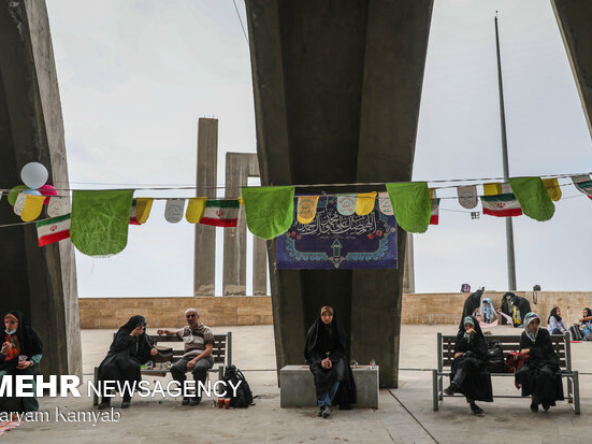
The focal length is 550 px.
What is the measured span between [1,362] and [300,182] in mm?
4131

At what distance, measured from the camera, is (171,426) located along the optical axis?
535 centimetres

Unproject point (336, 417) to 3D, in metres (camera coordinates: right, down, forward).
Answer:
(0.43, 2.03, 5.72)

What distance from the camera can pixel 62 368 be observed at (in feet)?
25.1

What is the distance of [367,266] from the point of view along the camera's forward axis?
680 cm

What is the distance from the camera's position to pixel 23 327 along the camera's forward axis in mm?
6165

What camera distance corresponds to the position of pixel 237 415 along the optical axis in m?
5.83

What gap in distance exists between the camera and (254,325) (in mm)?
18468

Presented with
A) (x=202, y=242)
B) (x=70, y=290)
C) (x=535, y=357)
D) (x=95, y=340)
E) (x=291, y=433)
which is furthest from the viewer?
(x=202, y=242)

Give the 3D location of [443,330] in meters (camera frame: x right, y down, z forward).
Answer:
(4.35, 3.21, 16.25)

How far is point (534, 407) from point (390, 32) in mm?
4499

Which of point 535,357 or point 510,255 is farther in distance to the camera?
point 510,255

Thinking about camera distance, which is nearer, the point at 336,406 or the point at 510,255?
the point at 336,406

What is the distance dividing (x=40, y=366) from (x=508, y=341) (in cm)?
625

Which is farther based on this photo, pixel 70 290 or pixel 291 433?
pixel 70 290

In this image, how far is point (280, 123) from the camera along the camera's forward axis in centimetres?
692

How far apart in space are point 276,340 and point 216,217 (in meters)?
2.14

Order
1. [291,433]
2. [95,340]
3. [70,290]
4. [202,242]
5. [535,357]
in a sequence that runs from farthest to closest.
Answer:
[202,242] → [95,340] → [70,290] → [535,357] → [291,433]

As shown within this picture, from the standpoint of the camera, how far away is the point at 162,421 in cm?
555

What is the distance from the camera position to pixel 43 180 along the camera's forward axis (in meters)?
6.86

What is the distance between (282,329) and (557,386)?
3.42 metres

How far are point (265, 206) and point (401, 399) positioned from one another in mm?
2896

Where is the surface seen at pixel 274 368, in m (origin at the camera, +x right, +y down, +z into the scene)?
(-0.38, 2.55, 9.60)
